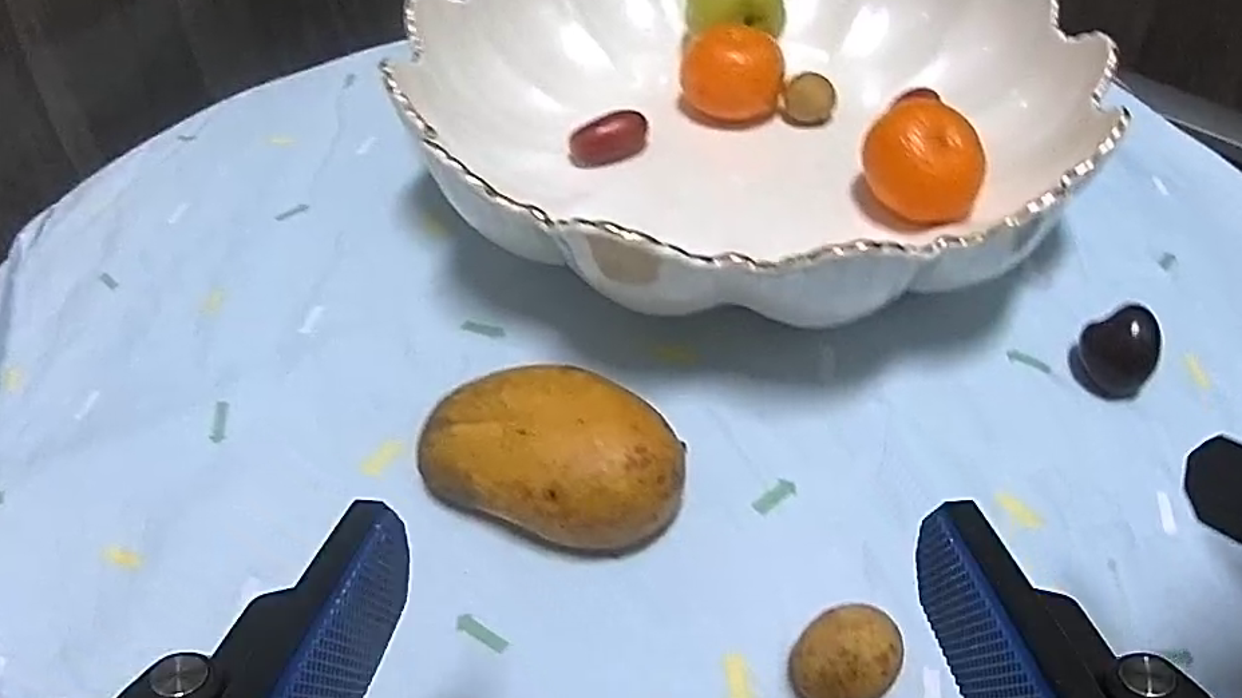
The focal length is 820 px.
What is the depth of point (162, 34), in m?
0.418
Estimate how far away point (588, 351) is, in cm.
26.8
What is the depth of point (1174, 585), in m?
0.190
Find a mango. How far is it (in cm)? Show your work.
Position in the image: (553, 457)
Edges: (523, 535), (591, 372)
Apparent span = sqrt((591 - 523)**2 + (535 - 372)**2) = 177 px
Real span ~ 4.7 cm
Depth = focal length * real span / apparent span = 820 * 4.7 / 177 = 21.8 cm
